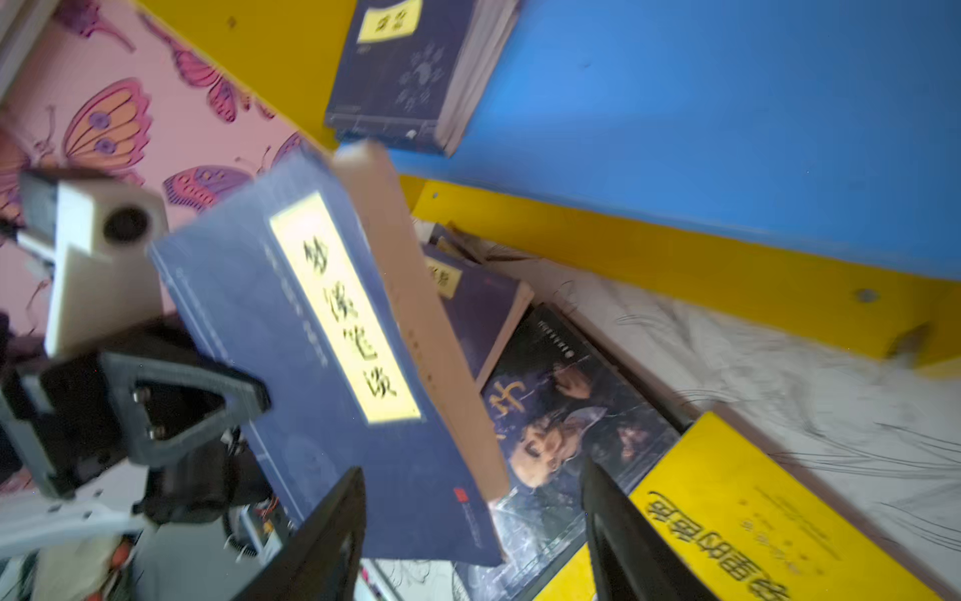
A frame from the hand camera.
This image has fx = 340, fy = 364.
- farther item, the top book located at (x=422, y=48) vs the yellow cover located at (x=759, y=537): top book
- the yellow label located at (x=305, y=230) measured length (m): 0.09
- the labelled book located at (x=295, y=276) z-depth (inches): 5
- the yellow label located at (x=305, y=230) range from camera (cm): 13
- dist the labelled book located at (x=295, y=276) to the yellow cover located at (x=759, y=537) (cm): 31
